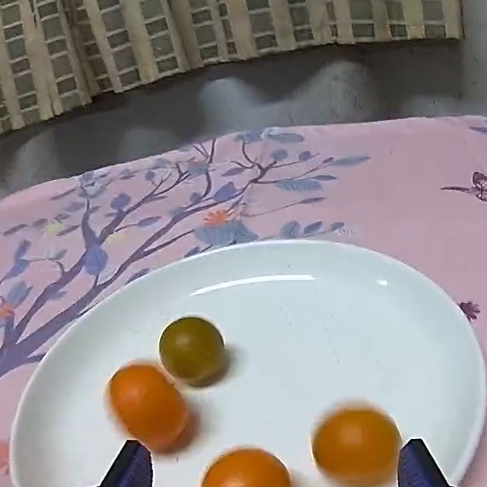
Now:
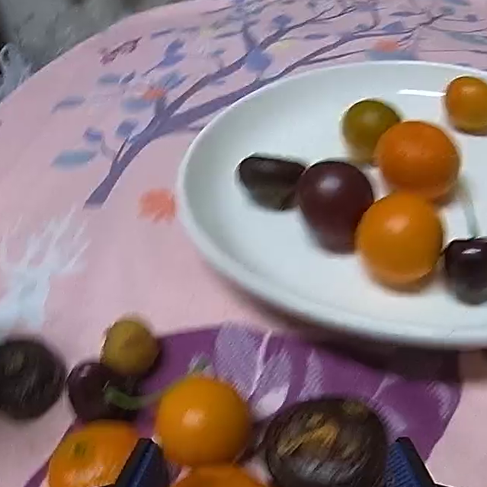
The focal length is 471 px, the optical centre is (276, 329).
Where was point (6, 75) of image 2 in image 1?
out of view
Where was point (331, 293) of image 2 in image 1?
out of view
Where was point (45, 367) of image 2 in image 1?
out of view
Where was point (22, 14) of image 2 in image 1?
out of view
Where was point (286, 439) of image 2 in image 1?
out of view
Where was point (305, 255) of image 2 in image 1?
out of view
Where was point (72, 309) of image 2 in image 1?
out of view
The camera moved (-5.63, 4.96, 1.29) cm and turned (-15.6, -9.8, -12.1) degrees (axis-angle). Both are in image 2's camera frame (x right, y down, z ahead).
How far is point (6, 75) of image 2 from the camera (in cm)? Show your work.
In image 1: out of view, so can't triangulate
Depth ≈ 102.6 cm
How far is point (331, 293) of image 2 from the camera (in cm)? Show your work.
In image 1: out of view, so can't triangulate
Depth ≈ 20.6 cm
